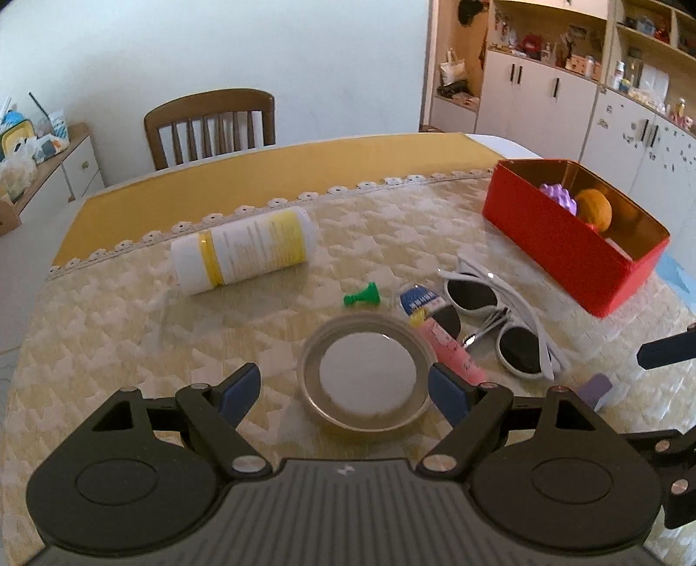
Give me the range from the camera to the tape roll at (366,379). Measure in cm. A rough figure will do. Don't use digits.
Seventeen centimetres
If I'm looking through this camera, how far away is the point at (371,65) (cm)? A rough figure will do. Don't use digits.
One hundred two centimetres
Answer this for the image: the point at (597,466) closer to the camera than the point at (447,48)? (Y/N)
Y
Now find how far the tape roll at (366,379) is from the point at (99,227). Measure in cm. A rough figure will do. Don't use digits.
Thirty-seven centimetres
How far is the point at (553,193) from where the picture was taken (cm)? A rough figure will do. Don't use digits.
Twenty-eight centimetres
What's the 3D distance the point at (553,193) to the point at (384,183) (cm)? A rough figure will do. Don't use digits.
Twenty centimetres
What is the distance between the camera and the point at (99,227) (cm)? A rough figure will do. Don't use digits.
Thirty-one centimetres
Let me know the depth of the point at (384,183). Measure in cm. A rough figure will do. Don't use digits.
Thirty-seven centimetres
